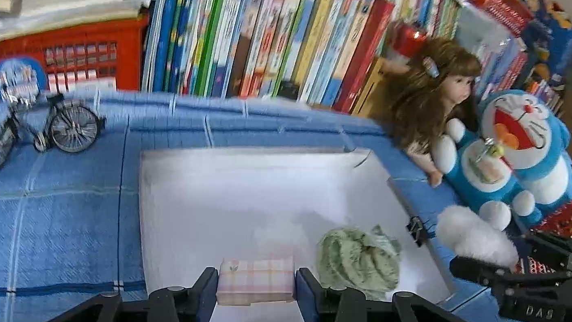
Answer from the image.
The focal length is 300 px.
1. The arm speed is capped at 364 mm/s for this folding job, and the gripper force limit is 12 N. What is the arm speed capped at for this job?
The arm speed is capped at 364 mm/s.
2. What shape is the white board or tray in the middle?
Roughly rectangular
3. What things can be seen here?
A white tray, a folded pink checked cloth, a crumpled green cloth, a row of books, a model bicycle, a doll, a blue and white plush toy, an orange basket and black gripper parts.
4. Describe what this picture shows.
A gripper holds a folded pink checked cloth over a white tray with a crumpled pale green cloth on it, on a blue checked cover with books and toys around.
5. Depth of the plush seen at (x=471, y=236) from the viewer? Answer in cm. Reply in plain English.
The depth is 19.8 centimetres.
